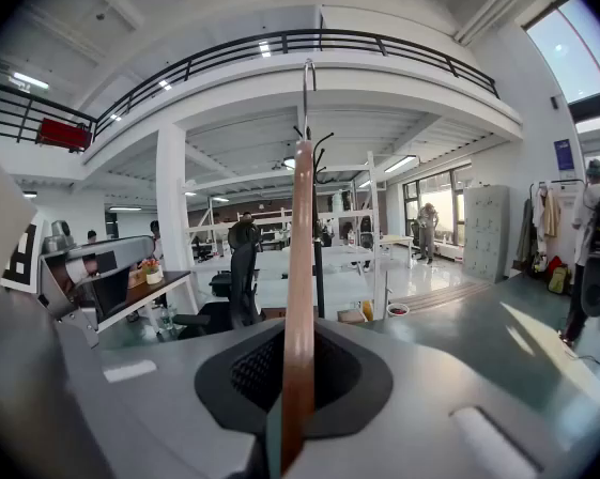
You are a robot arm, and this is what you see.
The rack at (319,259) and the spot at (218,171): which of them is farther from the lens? the spot at (218,171)
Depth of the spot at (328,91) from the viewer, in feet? 3.9 ft
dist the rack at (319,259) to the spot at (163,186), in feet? 5.6 ft
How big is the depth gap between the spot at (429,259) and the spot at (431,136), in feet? 4.5 ft
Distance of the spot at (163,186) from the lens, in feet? 4.4 ft
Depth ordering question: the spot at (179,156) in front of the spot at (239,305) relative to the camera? no
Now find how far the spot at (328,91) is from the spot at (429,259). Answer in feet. 14.7 ft
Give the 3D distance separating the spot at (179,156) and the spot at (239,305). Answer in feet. 5.7 ft
